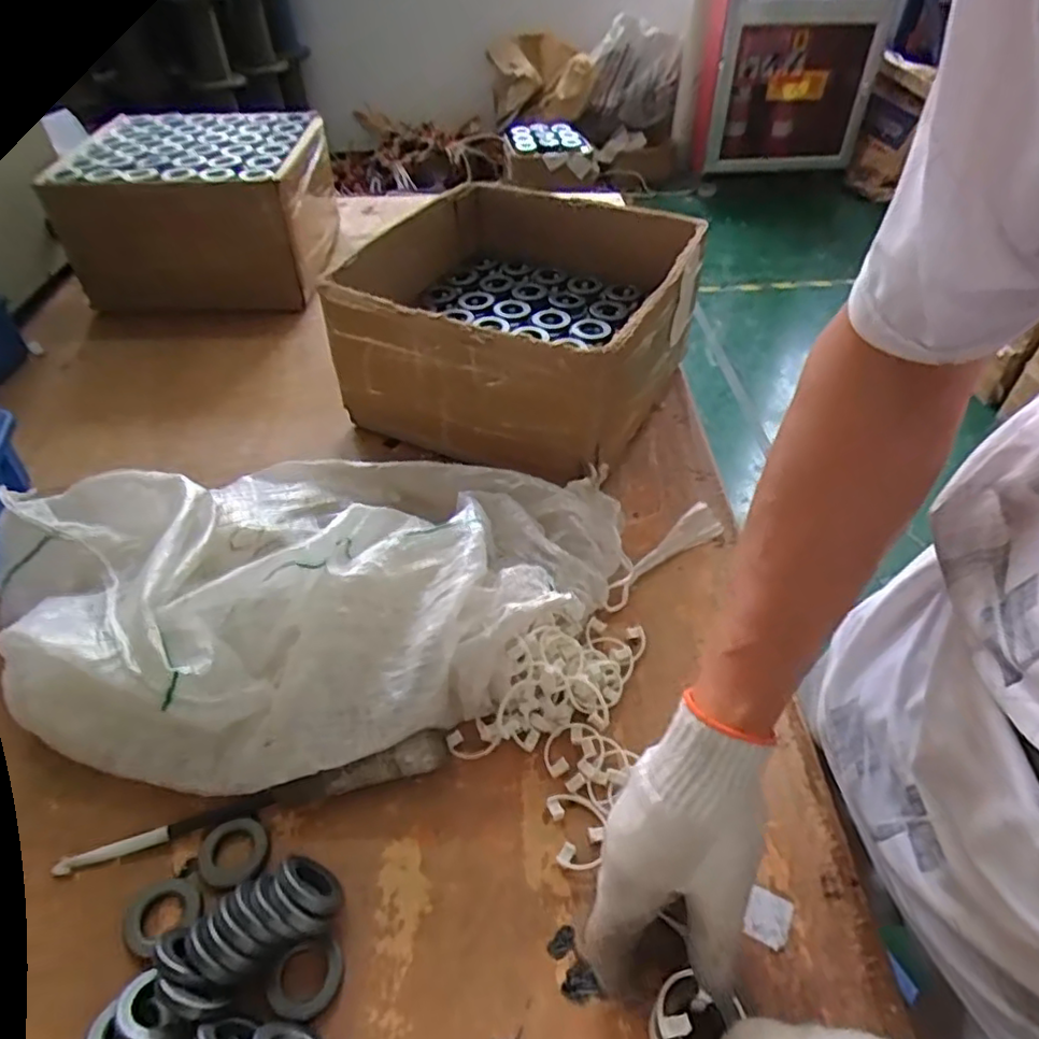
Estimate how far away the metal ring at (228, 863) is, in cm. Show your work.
Endpoints: (196, 855), (270, 855)
Real size ~ 4.8 cm
Apparent size = 270 - 196 = 74 px
Focal length ~ 670 px
Depth = focal length * real size / apparent size = 670 * 4.8 / 74 = 43.5 cm
